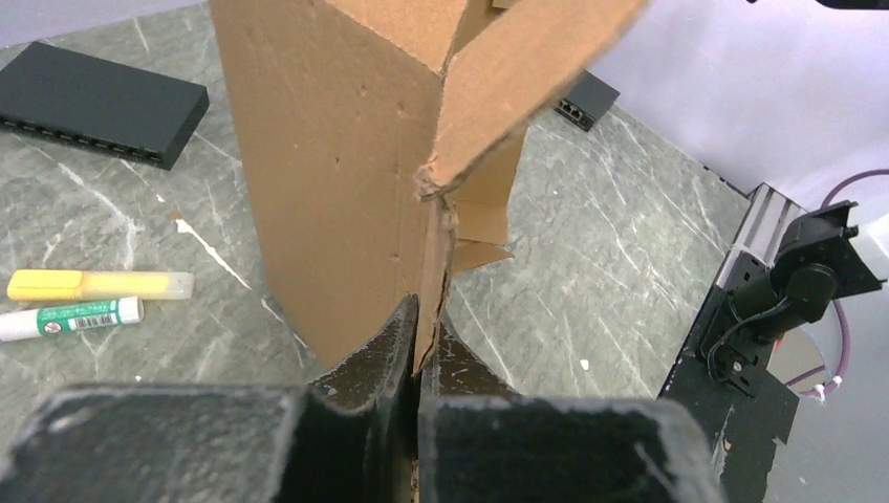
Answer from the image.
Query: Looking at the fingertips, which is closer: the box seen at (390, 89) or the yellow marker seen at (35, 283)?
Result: box
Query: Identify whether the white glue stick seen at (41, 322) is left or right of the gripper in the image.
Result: left
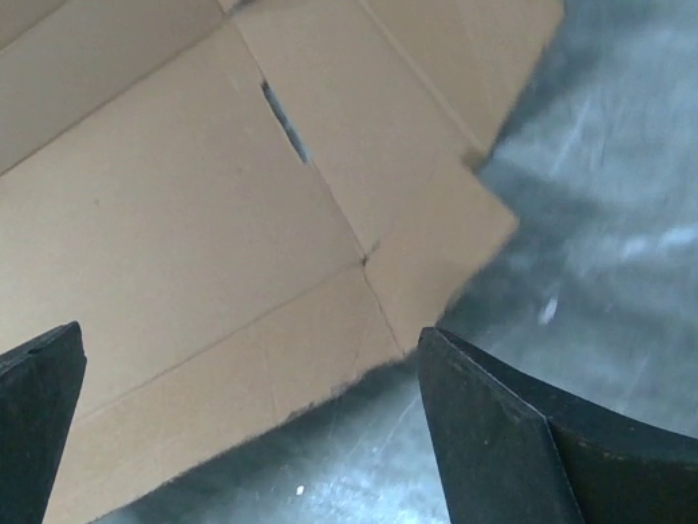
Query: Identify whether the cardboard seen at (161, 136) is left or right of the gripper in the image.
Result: left
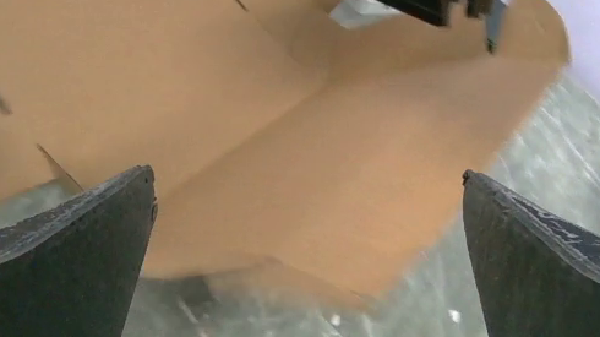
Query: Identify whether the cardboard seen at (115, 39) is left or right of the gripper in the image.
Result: left
